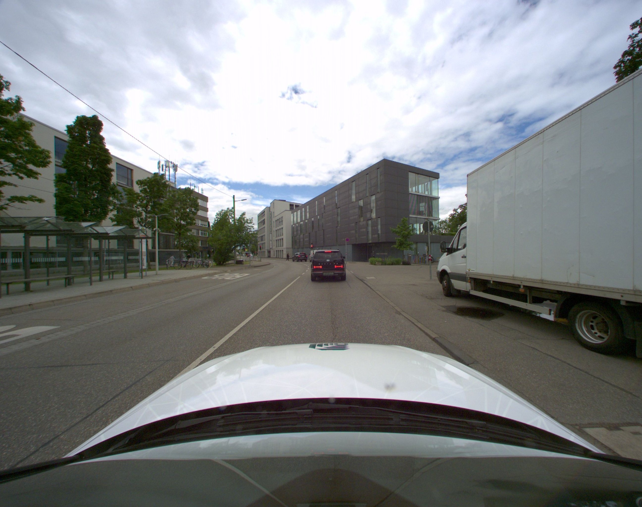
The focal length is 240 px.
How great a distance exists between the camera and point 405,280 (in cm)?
1157

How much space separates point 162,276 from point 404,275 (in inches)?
589

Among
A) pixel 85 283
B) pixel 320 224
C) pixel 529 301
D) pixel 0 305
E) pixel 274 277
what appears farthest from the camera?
pixel 320 224

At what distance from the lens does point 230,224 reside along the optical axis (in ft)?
92.9

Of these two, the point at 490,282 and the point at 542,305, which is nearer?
the point at 542,305

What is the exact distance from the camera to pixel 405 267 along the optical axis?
71.5ft

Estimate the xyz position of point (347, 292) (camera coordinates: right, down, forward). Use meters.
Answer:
(0.81, 1.49, 8.97)

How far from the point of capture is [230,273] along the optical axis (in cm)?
1977

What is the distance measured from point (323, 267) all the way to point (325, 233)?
114 ft

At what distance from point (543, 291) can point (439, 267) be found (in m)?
3.49

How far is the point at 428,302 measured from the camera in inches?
266

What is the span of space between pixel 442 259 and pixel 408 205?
26.6m

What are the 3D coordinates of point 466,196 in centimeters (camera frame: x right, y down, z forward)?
(358, -139, 609)

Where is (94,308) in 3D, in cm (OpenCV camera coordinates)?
(-700, 170, 730)

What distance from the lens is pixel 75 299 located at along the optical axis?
8.21 metres

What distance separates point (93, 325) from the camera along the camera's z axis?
572 cm

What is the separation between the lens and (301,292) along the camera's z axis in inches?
361

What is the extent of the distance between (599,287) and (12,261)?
1607 cm

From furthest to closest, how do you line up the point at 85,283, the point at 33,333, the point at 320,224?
the point at 320,224
the point at 85,283
the point at 33,333

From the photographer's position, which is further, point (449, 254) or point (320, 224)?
point (320, 224)

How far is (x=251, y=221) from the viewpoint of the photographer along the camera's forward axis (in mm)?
30508

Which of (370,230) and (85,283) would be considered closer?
(85,283)

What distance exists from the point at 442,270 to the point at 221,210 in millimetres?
28395
